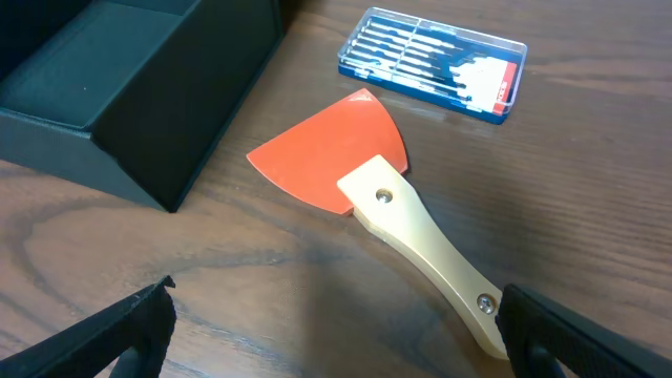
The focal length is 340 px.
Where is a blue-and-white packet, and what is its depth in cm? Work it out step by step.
Pixel: (436, 63)
Edges: (351, 33), (517, 87)
Apparent size = √((517 - 351)² + (87 - 33)²) = 175 px
Physical size ≈ 13.5 cm
Distance = focal length × physical size / apparent size = 340 × 13.5 / 175 = 26.2 cm
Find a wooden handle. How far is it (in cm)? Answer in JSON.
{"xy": [357, 173], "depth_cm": 20.4}
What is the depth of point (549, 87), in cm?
25.6
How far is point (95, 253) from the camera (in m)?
0.197
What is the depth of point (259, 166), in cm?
21.3
